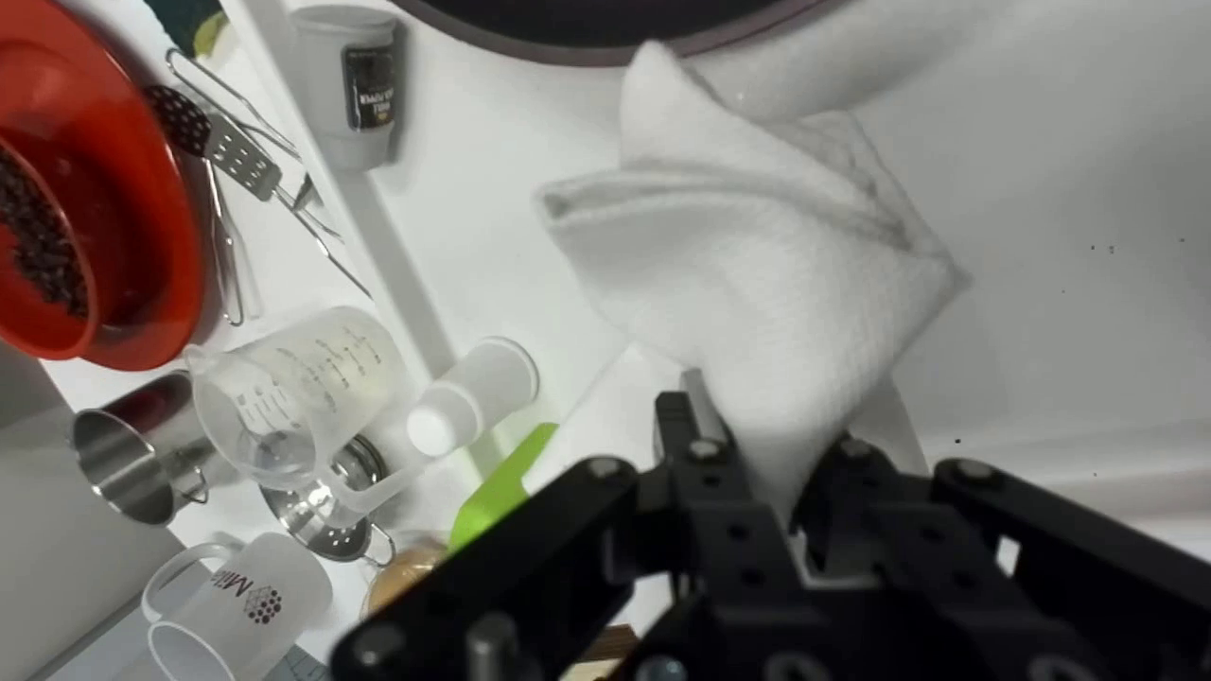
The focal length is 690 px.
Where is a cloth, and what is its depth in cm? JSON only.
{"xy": [756, 265], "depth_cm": 13.6}
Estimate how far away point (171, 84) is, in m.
0.400
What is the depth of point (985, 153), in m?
0.257
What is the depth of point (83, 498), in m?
1.143
